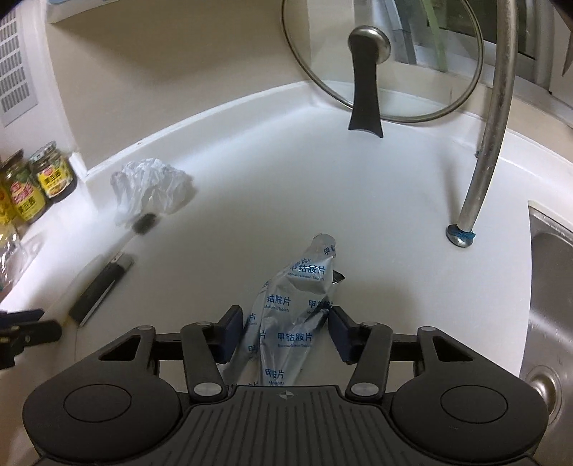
the metal rack leg at (476,201) depth (from camera):
0.18 m
farther target (the point at (355,273), the crumpled silver foil packet at (287,323)):
the point at (355,273)
closest between the point at (308,333) and the point at (120,242):
the point at (308,333)
measured distance the point at (120,242) to the metal rack leg at (476,201):
0.34 m
direct distance the crumpled silver foil packet at (287,323)–the point at (145,165):
0.25 m
distance camera to the point at (292,197):
0.28 m
point-to-point distance the point at (355,273)–the point at (308,333):
0.09 m
